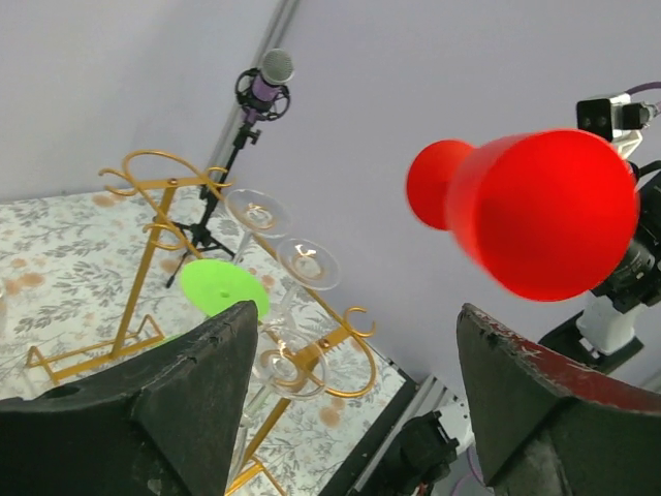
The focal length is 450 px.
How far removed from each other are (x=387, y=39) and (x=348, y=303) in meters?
0.576

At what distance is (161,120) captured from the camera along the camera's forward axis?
0.930 meters

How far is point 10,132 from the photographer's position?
0.715 meters

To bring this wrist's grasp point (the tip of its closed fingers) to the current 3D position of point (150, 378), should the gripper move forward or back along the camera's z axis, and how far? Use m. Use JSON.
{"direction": "back", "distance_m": 0.066}

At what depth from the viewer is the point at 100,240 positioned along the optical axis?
0.821 m

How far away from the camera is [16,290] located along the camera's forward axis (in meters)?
0.664

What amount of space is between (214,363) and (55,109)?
0.800 metres

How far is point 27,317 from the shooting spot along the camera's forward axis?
641 mm

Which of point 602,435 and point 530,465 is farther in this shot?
point 530,465

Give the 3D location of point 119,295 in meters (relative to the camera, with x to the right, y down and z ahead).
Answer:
(-0.345, 0.077, 0.749)

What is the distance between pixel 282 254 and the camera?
0.439 m

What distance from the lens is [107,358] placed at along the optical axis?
1.969 feet

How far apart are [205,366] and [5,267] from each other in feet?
2.429

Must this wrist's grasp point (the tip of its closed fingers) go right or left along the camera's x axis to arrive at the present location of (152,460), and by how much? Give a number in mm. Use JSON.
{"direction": "left", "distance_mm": 38}

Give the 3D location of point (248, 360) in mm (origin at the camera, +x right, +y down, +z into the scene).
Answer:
(-25, 34, 137)

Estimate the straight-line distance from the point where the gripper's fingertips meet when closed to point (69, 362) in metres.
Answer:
0.608

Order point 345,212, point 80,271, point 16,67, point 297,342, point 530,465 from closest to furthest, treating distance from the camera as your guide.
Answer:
point 530,465 < point 297,342 < point 16,67 < point 80,271 < point 345,212

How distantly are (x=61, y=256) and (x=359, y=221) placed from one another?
566mm

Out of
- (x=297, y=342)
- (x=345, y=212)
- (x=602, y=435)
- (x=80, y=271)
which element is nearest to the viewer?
(x=602, y=435)

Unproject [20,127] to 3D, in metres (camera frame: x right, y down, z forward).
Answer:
(-0.482, -0.188, 0.721)

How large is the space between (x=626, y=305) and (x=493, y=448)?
444 millimetres

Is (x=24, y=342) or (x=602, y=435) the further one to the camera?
(x=24, y=342)

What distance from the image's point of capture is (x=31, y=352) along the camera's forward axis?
0.572 metres

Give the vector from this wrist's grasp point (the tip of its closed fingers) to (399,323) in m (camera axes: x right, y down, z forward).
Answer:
(0.150, 0.152, 0.853)

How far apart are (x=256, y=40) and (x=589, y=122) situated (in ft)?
2.533

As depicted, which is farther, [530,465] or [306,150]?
[306,150]

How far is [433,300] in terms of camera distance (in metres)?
0.946
